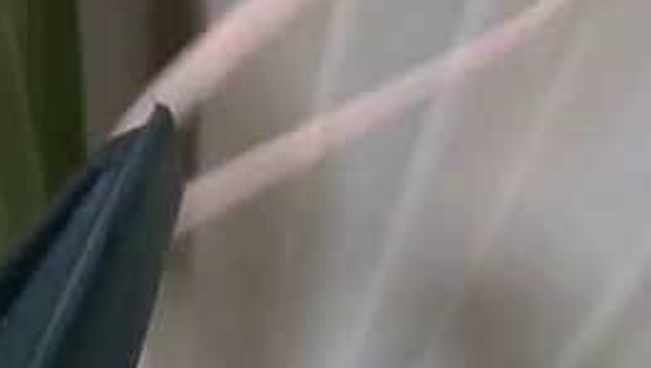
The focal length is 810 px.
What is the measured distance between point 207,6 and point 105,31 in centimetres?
9.6

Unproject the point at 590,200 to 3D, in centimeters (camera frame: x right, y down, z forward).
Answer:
(26.8, 1.7, 79.0)

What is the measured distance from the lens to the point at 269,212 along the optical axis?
2.845ft

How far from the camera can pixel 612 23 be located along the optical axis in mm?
644

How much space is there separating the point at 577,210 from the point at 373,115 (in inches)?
9.35

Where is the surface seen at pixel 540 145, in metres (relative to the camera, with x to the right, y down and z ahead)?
(0.204, -0.036, 0.746)

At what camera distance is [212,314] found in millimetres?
993

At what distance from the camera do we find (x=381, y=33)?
68.3 cm

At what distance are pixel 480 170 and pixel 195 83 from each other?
28.3 cm

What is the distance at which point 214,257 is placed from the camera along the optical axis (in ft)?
3.057

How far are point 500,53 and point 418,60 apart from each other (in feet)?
0.235

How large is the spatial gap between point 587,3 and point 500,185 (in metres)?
0.218

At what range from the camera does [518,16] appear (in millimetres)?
652

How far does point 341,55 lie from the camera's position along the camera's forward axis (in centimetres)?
70.5

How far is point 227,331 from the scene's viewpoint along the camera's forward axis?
1.013 metres

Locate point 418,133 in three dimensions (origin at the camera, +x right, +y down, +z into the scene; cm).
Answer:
(8.9, -4.8, 75.9)

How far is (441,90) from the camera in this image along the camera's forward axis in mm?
720

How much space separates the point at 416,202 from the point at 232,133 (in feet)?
0.653
